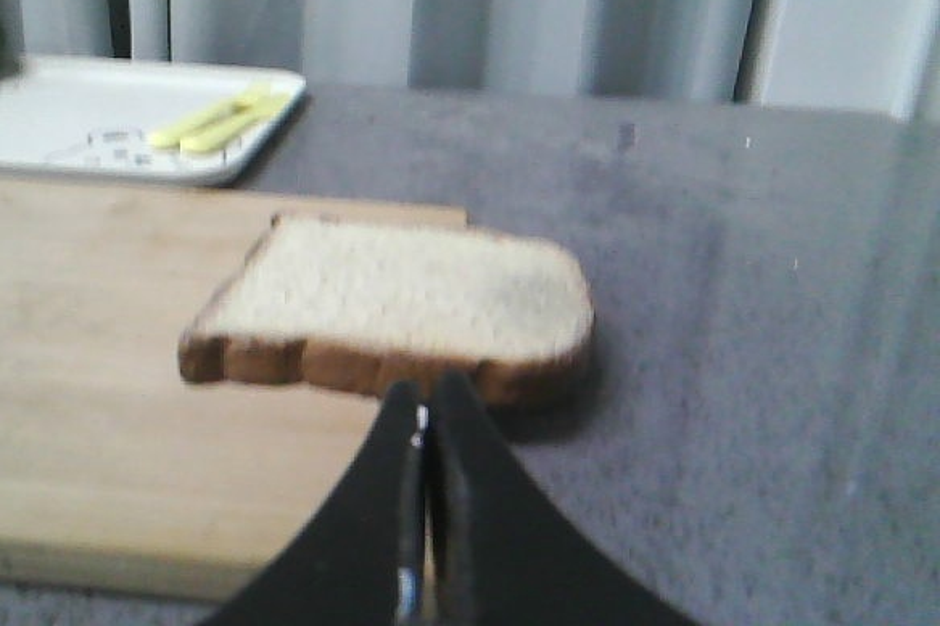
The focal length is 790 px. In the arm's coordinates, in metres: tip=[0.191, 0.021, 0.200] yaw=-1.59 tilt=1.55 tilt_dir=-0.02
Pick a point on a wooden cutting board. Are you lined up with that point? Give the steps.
Wooden cutting board: at (68, 464)
Going straight down, the gripper lands: below the image
Error right in the image ≈ -0.104 m
Error up in the image ≈ 0.088 m
Image right, in the arm's axes = (cos(yaw), sin(yaw)) = (cos(-1.59), sin(-1.59)) = (-0.019, -1.000)
Image up, in the arm's axes = (-sin(yaw), cos(yaw)) = (1.000, -0.019)
Move = error right × image right + error up × image up = -0.104 × (-0.019, -1.000) + 0.088 × (1.000, -0.019) = (0.090, 0.102) m
Target = tip + move = (0.191, 0.021) + (0.090, 0.102) = (0.281, 0.123) m
Length of the move = √(0.090² + 0.102²) = 0.136 m
Lined up (within 0.02 m)? 0.136 ≥ 0.02, so no
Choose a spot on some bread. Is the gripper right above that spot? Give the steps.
Bread: at (340, 304)
Going straight down, the gripper lands: below the image
Error right in the image ≈ -0.032 m
Error up in the image ≈ 0.154 m
Image right, in the arm's axes = (cos(yaw), sin(yaw)) = (cos(-1.59), sin(-1.59)) = (-0.019, -1.000)
Image up, in the arm's axes = (-sin(yaw), cos(yaw)) = (1.000, -0.019)
Move = error right × image right + error up × image up = -0.032 × (-0.019, -1.000) + 0.154 × (1.000, -0.019) = (0.155, 0.029) m
Target = tip + move = (0.191, 0.021) + (0.155, 0.029) = (0.346, 0.050) m
Length of the move = √(0.155² + 0.029²) = 0.158 m
Lined up (within 0.02 m)? 0.158 ≥ 0.02, so no
